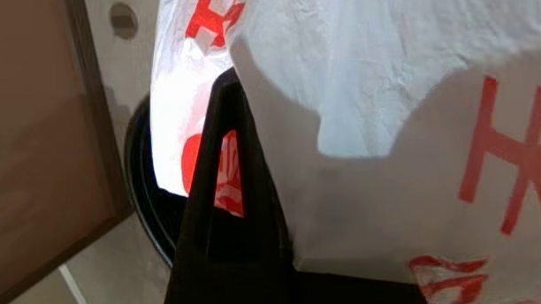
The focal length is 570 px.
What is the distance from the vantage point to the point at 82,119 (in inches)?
36.20

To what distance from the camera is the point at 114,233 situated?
111.7cm

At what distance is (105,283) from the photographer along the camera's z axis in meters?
1.22

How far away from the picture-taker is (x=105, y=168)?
0.98 metres

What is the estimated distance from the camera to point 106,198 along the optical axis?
3.285 ft

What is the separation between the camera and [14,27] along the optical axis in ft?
2.56

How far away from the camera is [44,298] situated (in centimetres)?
124.6

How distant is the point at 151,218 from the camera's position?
22.70 inches

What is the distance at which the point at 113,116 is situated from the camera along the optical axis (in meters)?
0.95
